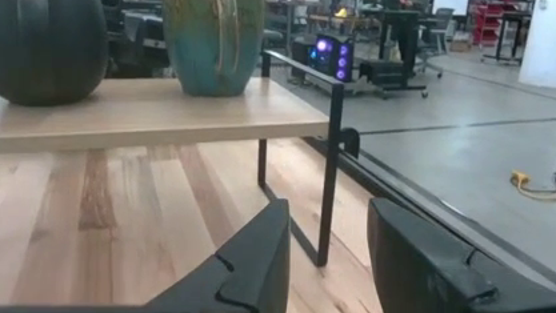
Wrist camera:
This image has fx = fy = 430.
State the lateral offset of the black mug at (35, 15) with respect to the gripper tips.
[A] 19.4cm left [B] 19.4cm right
A
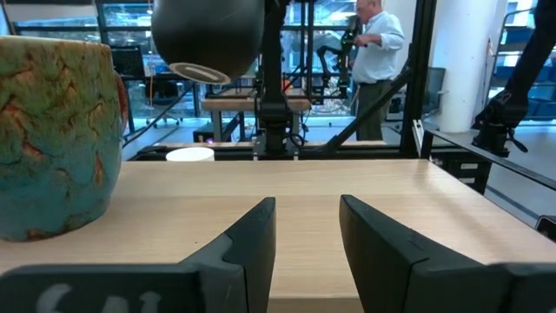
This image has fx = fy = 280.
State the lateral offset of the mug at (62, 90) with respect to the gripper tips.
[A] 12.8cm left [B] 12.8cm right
A
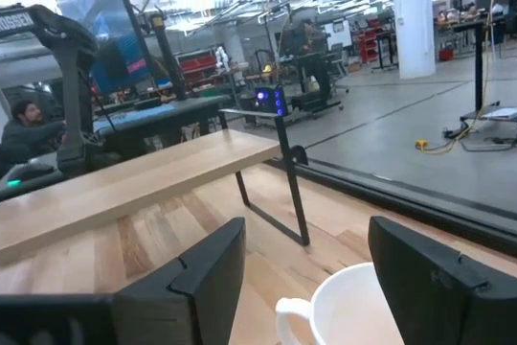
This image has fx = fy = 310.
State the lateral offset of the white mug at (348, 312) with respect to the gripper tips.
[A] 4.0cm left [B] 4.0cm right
B
